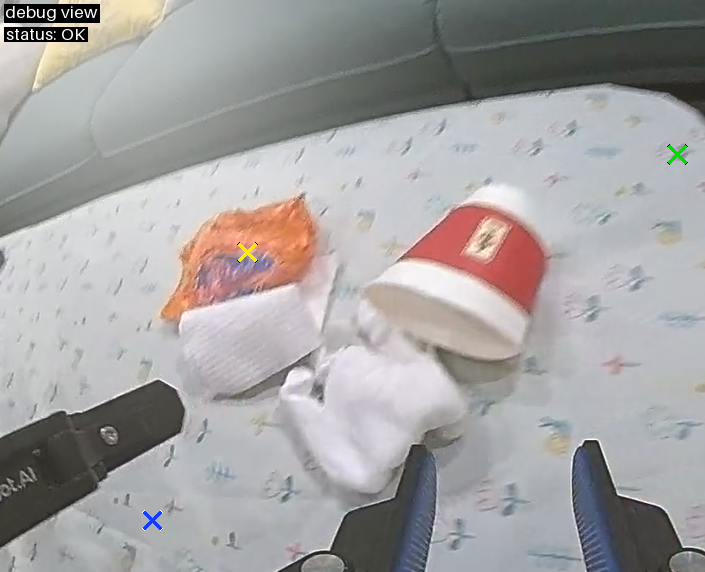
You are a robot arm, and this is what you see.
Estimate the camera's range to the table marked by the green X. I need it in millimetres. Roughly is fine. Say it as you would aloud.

three hundred seven millimetres

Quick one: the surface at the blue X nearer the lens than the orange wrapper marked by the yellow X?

yes

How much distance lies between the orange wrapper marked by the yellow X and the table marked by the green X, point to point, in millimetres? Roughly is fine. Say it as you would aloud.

three hundred one millimetres

